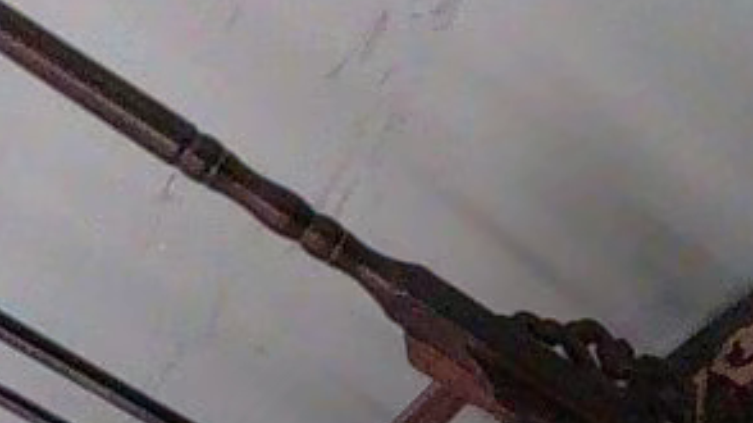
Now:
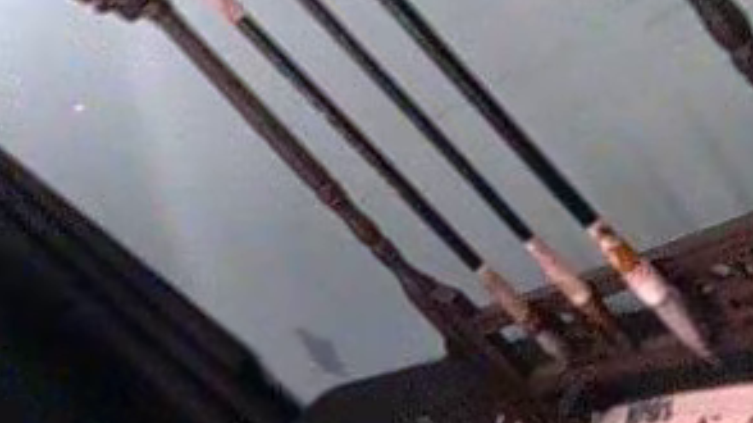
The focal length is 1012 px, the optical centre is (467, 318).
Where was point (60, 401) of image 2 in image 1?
out of view
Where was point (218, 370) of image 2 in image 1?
out of view
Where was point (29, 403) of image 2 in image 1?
out of view
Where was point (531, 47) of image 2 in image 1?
[190, 305]
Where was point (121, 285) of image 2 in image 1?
out of view
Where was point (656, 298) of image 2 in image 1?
out of view
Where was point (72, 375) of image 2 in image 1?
out of view
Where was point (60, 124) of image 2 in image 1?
out of view
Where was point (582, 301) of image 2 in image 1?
out of view
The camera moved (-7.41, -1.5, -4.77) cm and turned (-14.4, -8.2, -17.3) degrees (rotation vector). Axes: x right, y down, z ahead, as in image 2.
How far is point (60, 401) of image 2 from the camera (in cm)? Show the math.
Same point in image 1: out of view, so can't triangulate
Depth by eye: about 105.0 cm
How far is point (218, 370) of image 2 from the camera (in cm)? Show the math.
Same point in image 1: out of view, so can't triangulate
Depth by eye: about 112.0 cm
